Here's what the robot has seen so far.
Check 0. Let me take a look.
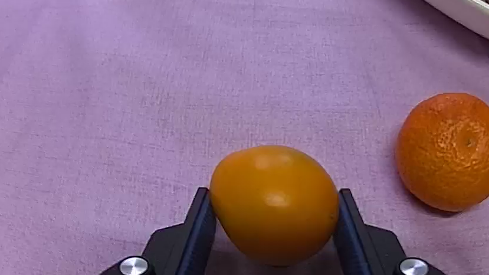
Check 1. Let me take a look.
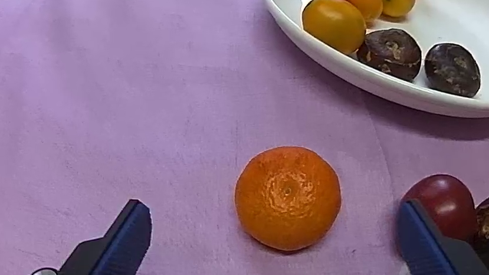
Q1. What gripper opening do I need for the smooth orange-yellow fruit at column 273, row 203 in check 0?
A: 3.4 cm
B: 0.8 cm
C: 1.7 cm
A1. A

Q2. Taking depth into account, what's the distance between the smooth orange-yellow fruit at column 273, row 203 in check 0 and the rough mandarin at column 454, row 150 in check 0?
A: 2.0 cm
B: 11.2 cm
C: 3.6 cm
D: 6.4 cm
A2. D

